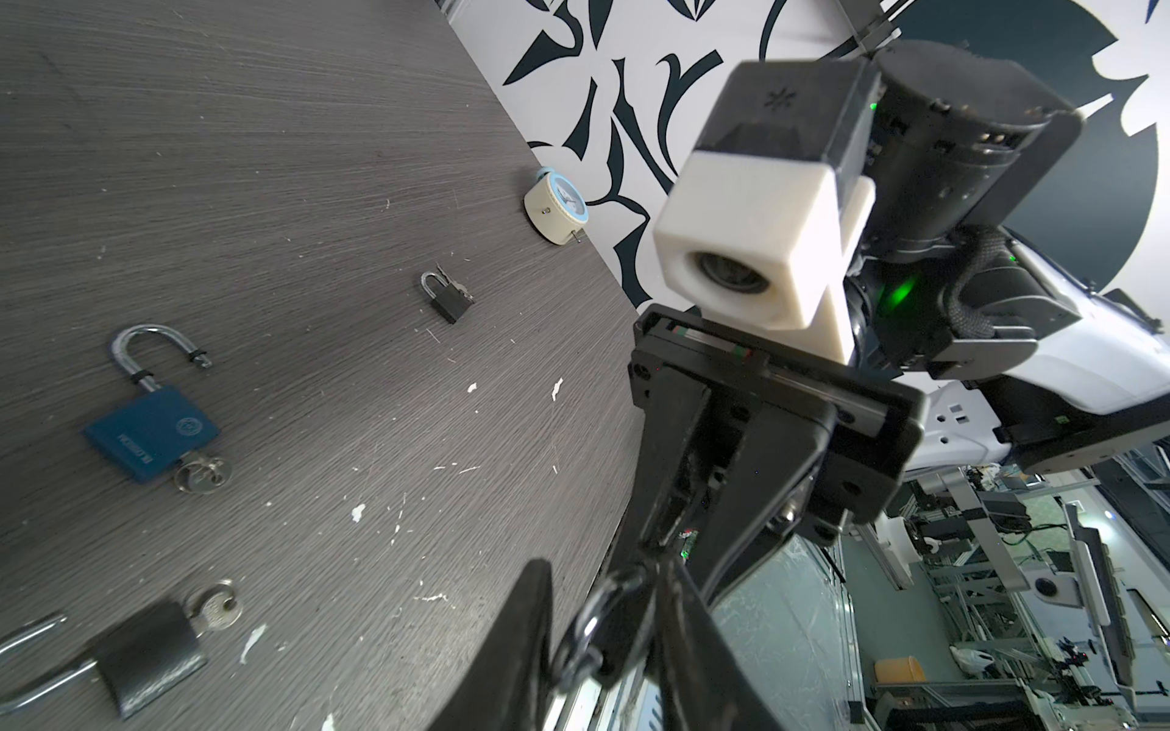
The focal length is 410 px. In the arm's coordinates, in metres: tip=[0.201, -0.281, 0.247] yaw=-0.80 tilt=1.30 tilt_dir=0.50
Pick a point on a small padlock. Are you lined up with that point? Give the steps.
Small padlock: pixel (453, 298)
Spot straight below the gripper: (286, 677)
Offset right in the image ≈ 0.016 m
Offset up in the image ≈ 0.278 m
Image right, in the arm's axes = (cos(yaw), sin(yaw)) = (cos(-0.80), sin(-0.80)) = (0.697, -0.717)
Image up, in the arm's axes = (-sin(yaw), cos(yaw)) = (0.717, 0.697)
Move = offset right × image right + offset up × image up = 0.016 × (0.697, -0.717) + 0.278 × (0.717, 0.697) = (0.210, 0.182) m
Goal = tip + move = (0.201, -0.281) + (0.210, 0.182) = (0.411, -0.099) m
Length of the move = √(0.210² + 0.182²) = 0.278 m
Lined up (within 0.02 m)? 0.278 ≥ 0.02, so no
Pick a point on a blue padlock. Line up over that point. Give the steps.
Blue padlock: pixel (152, 435)
Spot straight below the gripper: (286, 677)
Offset right in the image ≈ -0.105 m
Offset up in the image ≈ 0.087 m
Image right, in the arm's axes = (cos(yaw), sin(yaw)) = (cos(-0.80), sin(-0.80)) = (0.697, -0.717)
Image up, in the arm's axes = (-sin(yaw), cos(yaw)) = (0.717, 0.697)
Move = offset right × image right + offset up × image up = -0.105 × (0.697, -0.717) + 0.087 × (0.717, 0.697) = (-0.011, 0.136) m
Goal = tip + move = (0.201, -0.281) + (-0.011, 0.136) = (0.190, -0.145) m
Length of the move = √((-0.011)² + 0.136²) = 0.136 m
Lined up before moving (within 0.02 m)? 0.136 ≥ 0.02, so no
